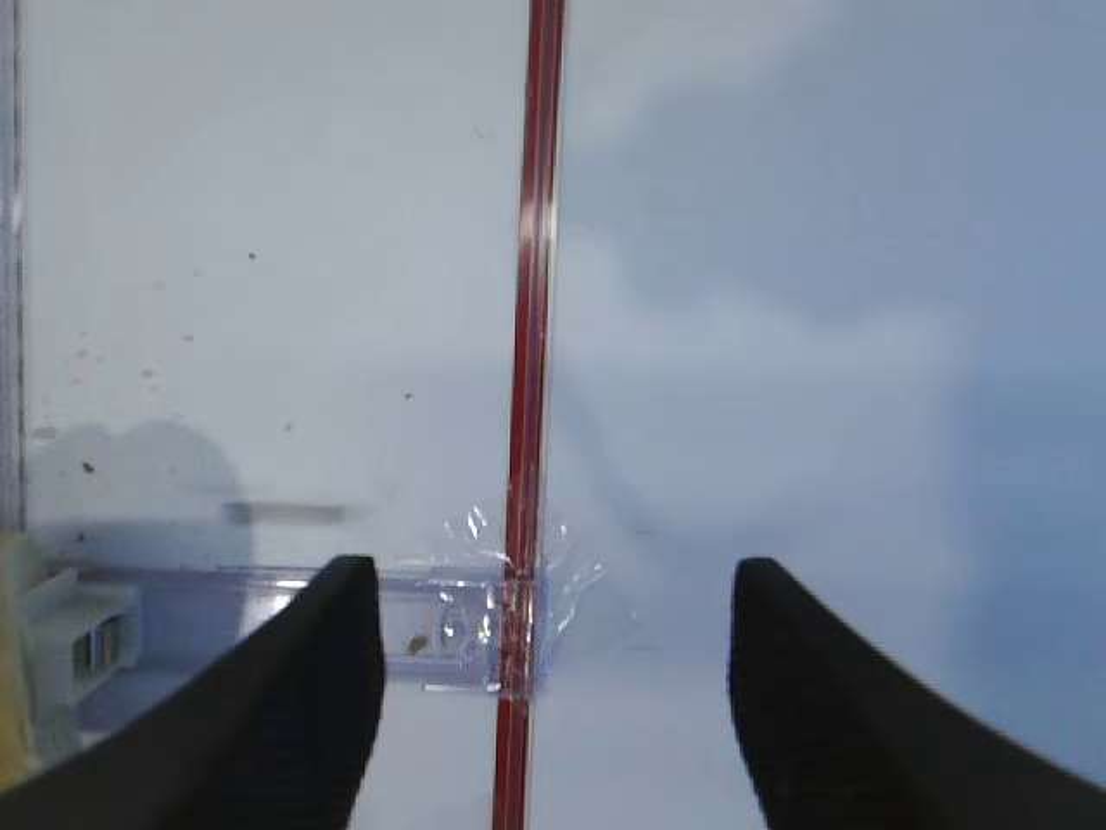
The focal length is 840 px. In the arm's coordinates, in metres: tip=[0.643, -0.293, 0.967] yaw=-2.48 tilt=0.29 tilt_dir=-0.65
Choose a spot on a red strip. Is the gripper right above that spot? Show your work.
Red strip: pixel (524, 453)
Going straight down, the gripper lands at: (588, 442)
Offset right in the image ~ -0.020 m
Offset up in the image ~ -0.005 m
Image right, in the arm's axes = (cos(yaw), sin(yaw)) = (cos(-2.48), sin(-2.48)) = (-0.789, -0.614)
Image up, in the arm's axes = (-sin(yaw), cos(yaw)) = (0.614, -0.789)
Move = offset right * image right + offset up * image up = -0.020 * (-0.789, -0.614) + (-0.005) * (0.614, -0.789) = (0.013, 0.016) m
Goal = tip + move = (0.643, -0.293) + (0.013, 0.016) = (0.656, -0.277) m
Length of the move = sqrt(0.013**2 + 0.016**2) = 0.021 m
Lined up (within 0.02 m)? 0.021 >= 0.02, so no
